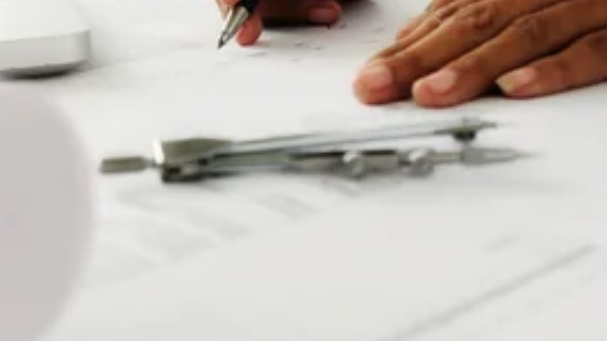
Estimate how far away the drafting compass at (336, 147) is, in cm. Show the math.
Edge pixels: (110, 173), (507, 147)
Real size ≈ 13.3 cm
Size in pixels = √((507 − 110)² + (173 − 147)²) = 398 px
Focal length ≈ 1260 px
Depth = focal length × real size ÷ size in pixels = 1260 × 13.3 ÷ 398 = 42.1 cm
